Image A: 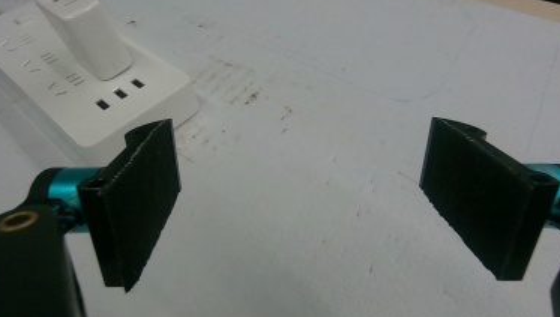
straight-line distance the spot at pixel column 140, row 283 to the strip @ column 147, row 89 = 127 millimetres
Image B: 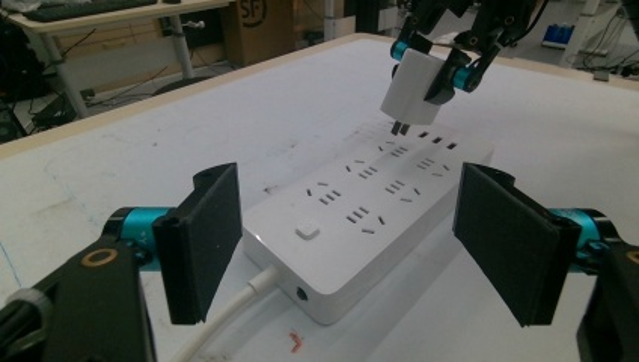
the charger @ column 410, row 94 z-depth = 240 millimetres
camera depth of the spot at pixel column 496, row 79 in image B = 506 millimetres
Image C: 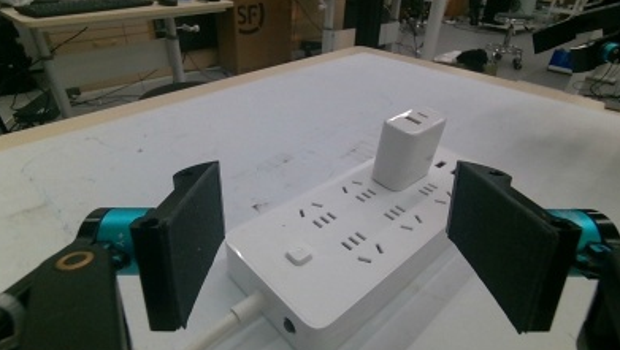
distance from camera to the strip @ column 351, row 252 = 203 millimetres
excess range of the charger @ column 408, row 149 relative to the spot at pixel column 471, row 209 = 138 millimetres
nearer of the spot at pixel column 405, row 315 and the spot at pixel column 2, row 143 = the spot at pixel column 405, row 315
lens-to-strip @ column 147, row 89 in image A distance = 225 millimetres
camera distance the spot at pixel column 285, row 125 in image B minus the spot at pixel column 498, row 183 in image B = 297 millimetres
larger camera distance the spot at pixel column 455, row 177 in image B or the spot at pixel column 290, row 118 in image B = the spot at pixel column 290, row 118 in image B
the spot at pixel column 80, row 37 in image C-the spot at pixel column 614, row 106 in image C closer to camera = the spot at pixel column 614, row 106 in image C
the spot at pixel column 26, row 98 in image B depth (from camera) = 2266 millimetres
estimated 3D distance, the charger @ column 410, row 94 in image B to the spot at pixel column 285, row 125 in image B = 180 millimetres
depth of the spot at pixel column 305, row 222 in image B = 209 millimetres
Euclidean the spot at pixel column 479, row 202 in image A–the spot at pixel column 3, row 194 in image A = 263 millimetres
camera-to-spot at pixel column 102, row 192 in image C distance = 291 millimetres
